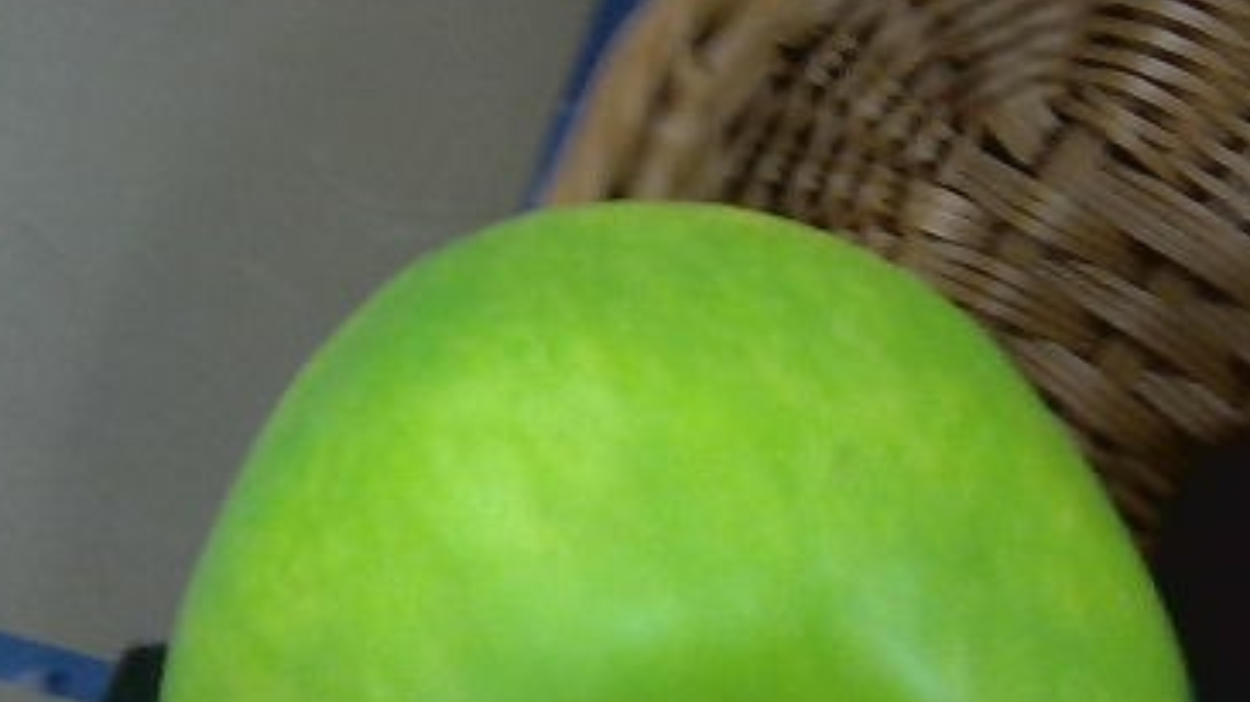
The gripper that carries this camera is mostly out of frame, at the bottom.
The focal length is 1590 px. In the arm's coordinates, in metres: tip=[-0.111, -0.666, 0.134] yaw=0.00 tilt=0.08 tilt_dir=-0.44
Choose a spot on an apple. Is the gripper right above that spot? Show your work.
Apple: pixel (659, 587)
Spot straight below the gripper: (627, 689)
Error right in the image ≈ 0.000 m
Error up in the image ≈ 0.021 m
Image right, in the arm's axes = (cos(yaw), sin(yaw)) = (cos(0.00), sin(0.00)) = (1.000, 0.000)
Image up, in the arm's axes = (-sin(yaw), cos(yaw)) = (0.000, 1.000)
Move = error right × image right + error up × image up = 0.000 × (1.000, 0.000) + 0.021 × (0.000, 1.000) = (0.000, 0.021) m
Goal = tip + move = (-0.111, -0.666) + (0.000, 0.021) = (-0.111, -0.645) m
Distance to move = √(0.000² + 0.021²) = 0.021 m
Lined up (within 0.02 m)? 0.021 ≥ 0.02, so no
